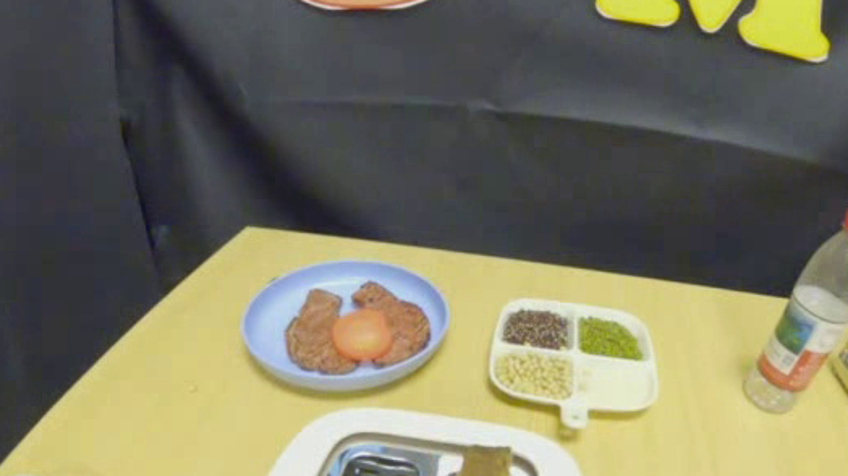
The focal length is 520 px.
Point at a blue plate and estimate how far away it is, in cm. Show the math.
Pixel: (275, 310)
Edges: (241, 325), (447, 325)
Size in pixels = 447 - 241 = 206 px
Physical size: about 21.2 cm
Distance = focal length * physical size / size in pixels = 520 * 21.2 / 206 = 53.5 cm
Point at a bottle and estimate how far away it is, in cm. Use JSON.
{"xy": [809, 319], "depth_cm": 39.6}
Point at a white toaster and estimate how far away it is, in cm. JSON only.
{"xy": [554, 468], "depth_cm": 19.4}
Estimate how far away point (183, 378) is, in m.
0.45
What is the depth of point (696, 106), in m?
0.65
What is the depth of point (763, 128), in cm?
64.7
